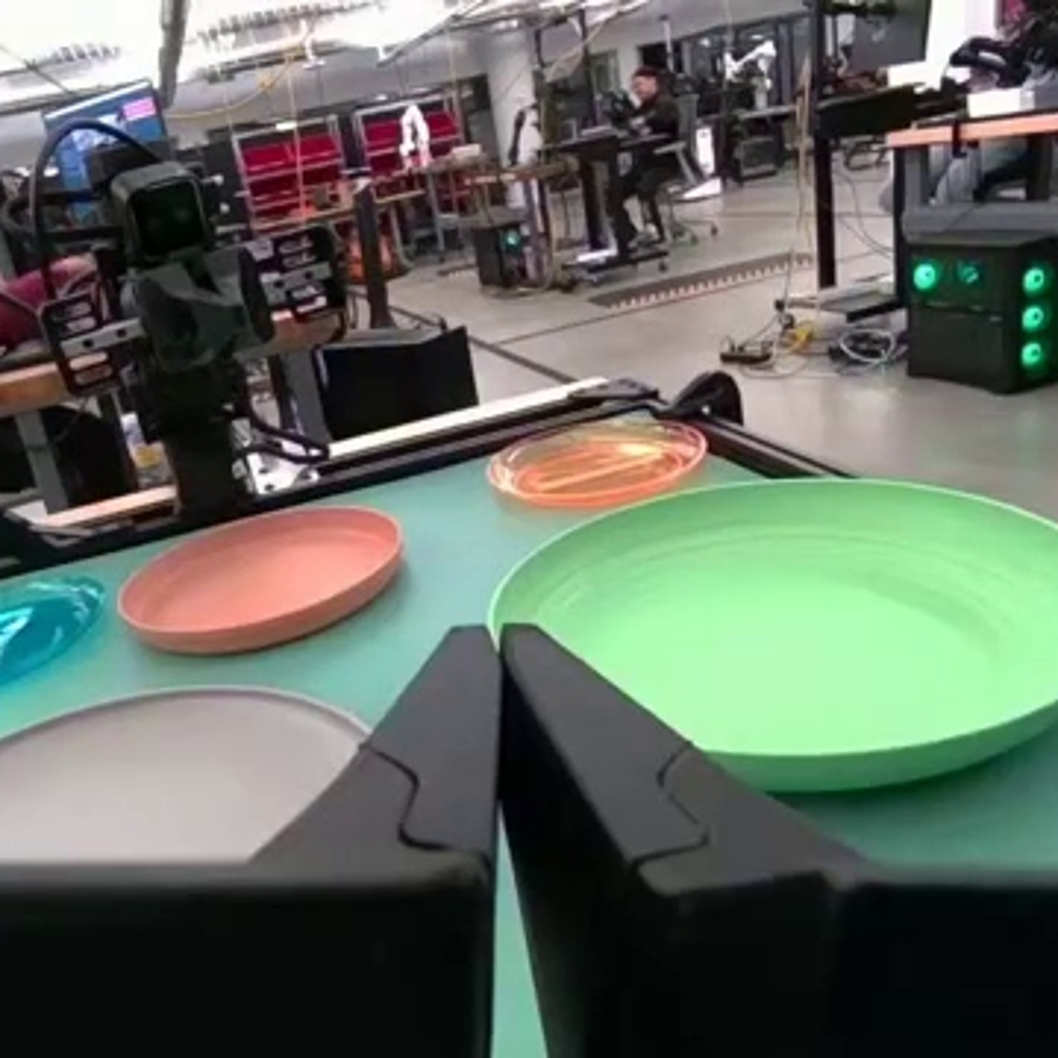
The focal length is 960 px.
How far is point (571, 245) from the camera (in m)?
5.621
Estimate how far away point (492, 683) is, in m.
0.090
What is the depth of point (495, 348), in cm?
477.8
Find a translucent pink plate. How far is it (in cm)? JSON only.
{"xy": [268, 577], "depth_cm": 63.4}
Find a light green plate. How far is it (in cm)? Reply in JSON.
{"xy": [856, 627], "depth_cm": 45.4}
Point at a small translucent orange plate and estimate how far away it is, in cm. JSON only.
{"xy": [603, 465], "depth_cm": 68.8}
